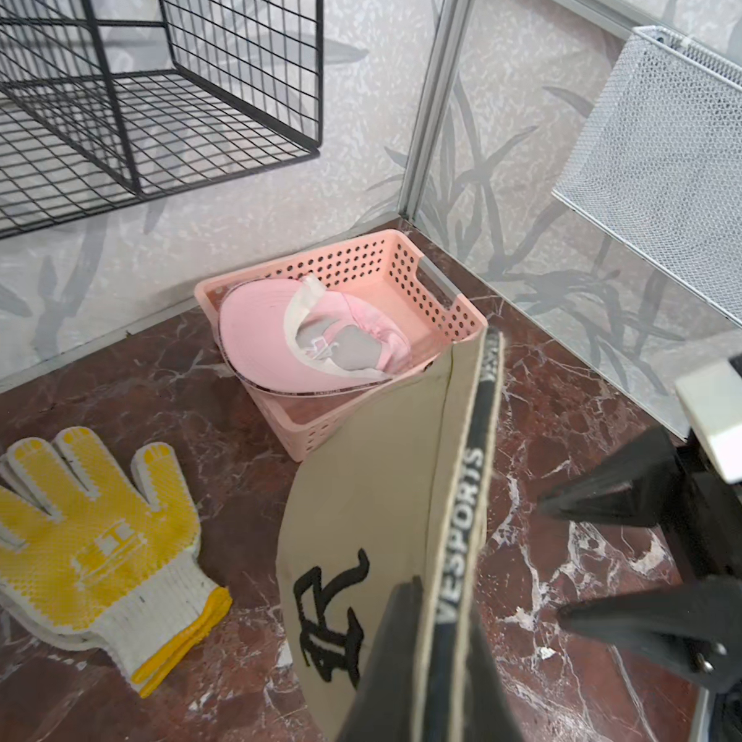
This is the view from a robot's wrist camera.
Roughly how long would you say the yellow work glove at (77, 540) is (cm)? 22.7
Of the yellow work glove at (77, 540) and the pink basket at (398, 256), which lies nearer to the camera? yellow work glove
